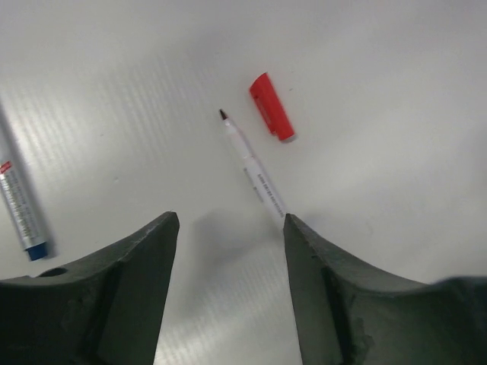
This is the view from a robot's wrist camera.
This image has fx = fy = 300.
Keeping the blue cap at (36,252) visible while masking the red cap at (262,91), from which side of the image should a card slide in: right or left?
(a) right
(b) left
(a)
If arms enter from the left and right edges of the photo and the nearer arm always does the grasp, should the right arm take the blue cap at (36,252)?
(a) no
(b) yes
(a)
